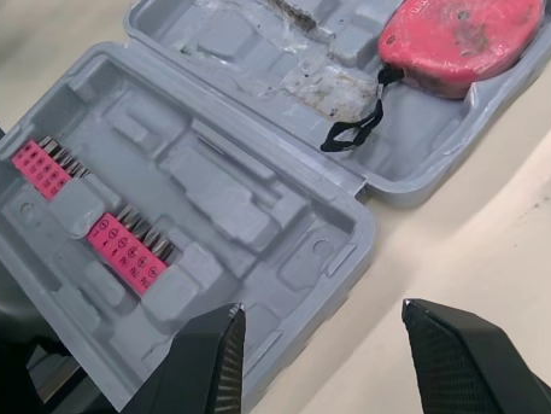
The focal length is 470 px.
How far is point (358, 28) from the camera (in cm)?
21.9
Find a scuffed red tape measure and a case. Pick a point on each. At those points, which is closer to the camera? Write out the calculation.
Scuffed red tape measure: pixel (457, 34), depth ~ 19.1 cm
Case: pixel (197, 124), depth ~ 22.4 cm
Compare the depths: 19.1 < 22.4
Answer: scuffed red tape measure
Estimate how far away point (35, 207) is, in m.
0.24
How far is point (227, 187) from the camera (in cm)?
20.2
